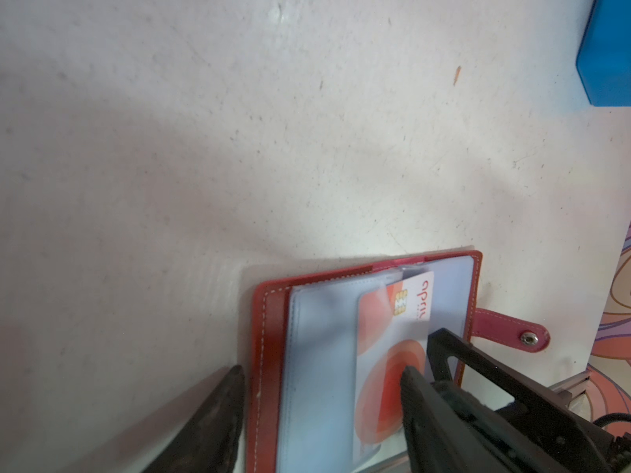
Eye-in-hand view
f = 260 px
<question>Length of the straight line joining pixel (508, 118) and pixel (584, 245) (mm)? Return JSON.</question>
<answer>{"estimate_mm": 297}</answer>
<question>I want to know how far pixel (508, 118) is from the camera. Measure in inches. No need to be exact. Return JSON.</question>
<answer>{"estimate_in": 7}</answer>
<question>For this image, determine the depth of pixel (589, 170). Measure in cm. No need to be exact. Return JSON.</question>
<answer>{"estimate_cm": 29}</answer>
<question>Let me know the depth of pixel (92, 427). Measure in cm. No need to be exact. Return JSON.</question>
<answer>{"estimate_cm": 8}</answer>
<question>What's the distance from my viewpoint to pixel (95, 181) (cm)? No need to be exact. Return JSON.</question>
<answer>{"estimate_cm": 7}</answer>
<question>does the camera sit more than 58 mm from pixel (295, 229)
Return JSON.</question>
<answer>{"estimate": true}</answer>
